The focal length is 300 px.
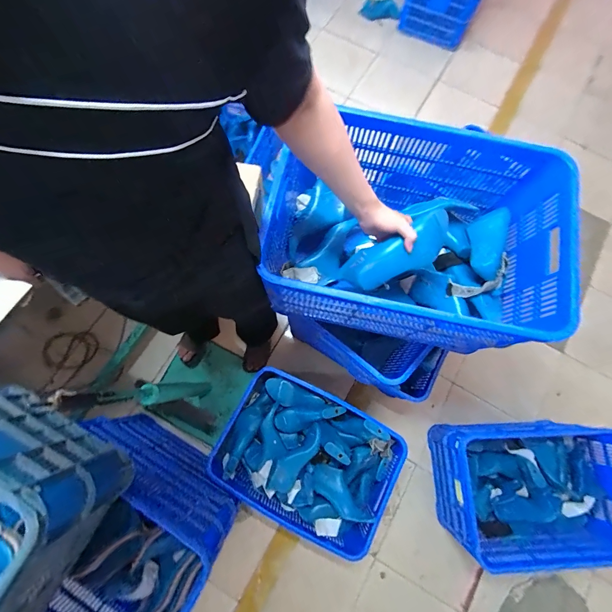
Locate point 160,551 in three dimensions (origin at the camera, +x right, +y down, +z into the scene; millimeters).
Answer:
(-432, 729, 905)

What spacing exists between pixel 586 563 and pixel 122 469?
1585 mm

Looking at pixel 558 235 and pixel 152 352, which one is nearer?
pixel 558 235

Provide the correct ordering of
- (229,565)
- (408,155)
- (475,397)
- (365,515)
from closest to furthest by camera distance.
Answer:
(408,155)
(365,515)
(229,565)
(475,397)

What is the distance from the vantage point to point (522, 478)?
1.230m

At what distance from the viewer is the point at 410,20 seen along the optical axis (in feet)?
6.608

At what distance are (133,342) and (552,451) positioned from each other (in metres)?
1.851

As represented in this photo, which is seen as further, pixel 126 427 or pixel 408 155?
pixel 126 427

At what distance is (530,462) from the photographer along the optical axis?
46.58 inches

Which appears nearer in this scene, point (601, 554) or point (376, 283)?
point (376, 283)

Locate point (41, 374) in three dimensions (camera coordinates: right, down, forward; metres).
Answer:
(-1.248, 0.321, 1.438)

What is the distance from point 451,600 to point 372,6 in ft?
10.833

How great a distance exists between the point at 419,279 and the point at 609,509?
4.055ft

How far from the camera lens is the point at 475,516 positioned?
1067 mm

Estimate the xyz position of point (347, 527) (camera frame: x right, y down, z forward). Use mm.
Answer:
(147, 787, 1082)

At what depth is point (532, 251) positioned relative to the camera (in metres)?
0.717

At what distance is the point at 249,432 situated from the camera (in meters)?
1.103

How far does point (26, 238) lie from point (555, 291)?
0.863 m

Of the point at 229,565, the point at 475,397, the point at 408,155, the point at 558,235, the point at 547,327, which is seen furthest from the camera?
the point at 475,397

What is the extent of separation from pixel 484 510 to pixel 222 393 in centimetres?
112.9

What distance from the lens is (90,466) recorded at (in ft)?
2.139

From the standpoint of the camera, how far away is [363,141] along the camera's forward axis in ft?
2.382

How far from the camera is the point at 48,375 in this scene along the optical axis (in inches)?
57.25
